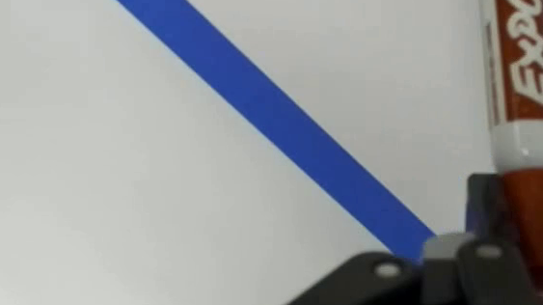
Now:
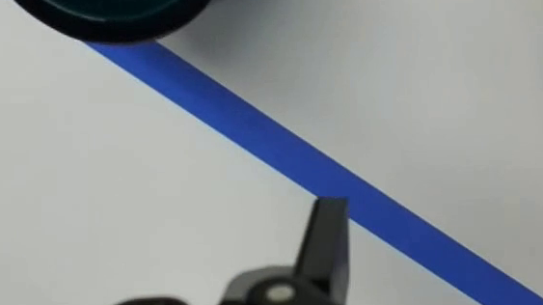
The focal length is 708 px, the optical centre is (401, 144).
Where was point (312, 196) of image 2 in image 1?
[141, 26]
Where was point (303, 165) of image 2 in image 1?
out of view
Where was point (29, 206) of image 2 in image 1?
out of view
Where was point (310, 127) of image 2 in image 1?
out of view
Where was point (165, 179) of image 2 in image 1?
out of view
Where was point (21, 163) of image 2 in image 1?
out of view
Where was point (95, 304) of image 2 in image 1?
out of view
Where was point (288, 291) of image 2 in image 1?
on the gripper
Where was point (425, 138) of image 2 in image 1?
out of view
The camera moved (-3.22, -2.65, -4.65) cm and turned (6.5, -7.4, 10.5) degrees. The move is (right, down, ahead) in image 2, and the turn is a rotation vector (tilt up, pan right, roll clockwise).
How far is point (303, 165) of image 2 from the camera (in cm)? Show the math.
Match in image 1: out of view, so can't triangulate
Depth by eye ≈ 36.8 cm
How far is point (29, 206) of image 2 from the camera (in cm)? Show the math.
Match in image 1: out of view, so can't triangulate
Depth by eye ≈ 40.1 cm
